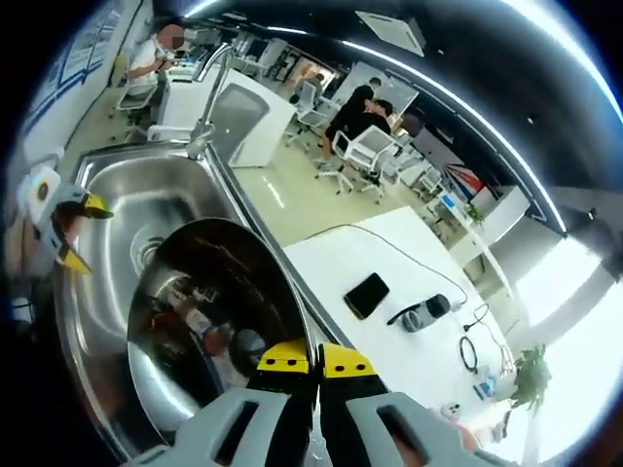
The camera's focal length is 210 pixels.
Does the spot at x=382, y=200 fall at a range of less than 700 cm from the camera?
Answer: Yes.
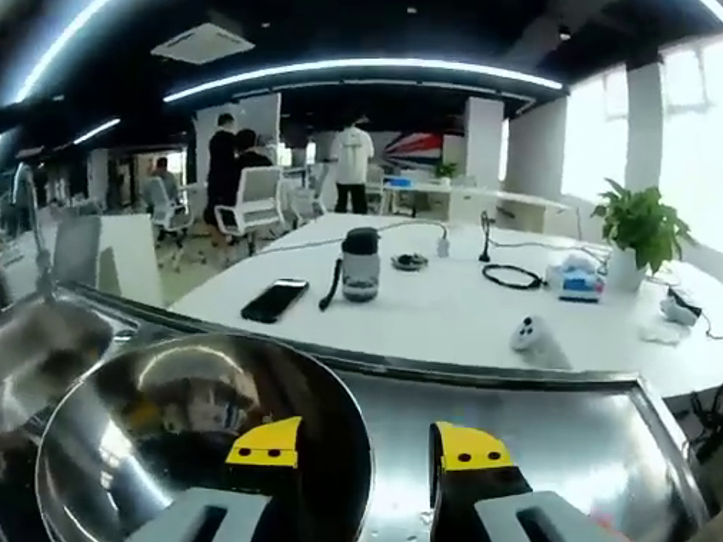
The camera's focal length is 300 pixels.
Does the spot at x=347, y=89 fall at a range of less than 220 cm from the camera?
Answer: No.
